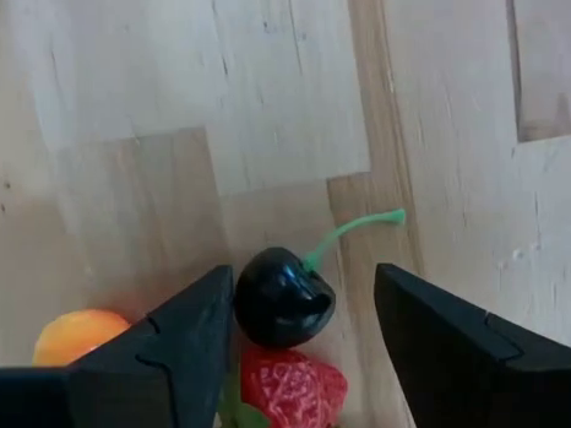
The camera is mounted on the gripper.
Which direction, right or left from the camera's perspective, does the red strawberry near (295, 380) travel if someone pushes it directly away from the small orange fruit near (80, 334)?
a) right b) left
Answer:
a
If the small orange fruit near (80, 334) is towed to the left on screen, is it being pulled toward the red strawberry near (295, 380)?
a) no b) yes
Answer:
a
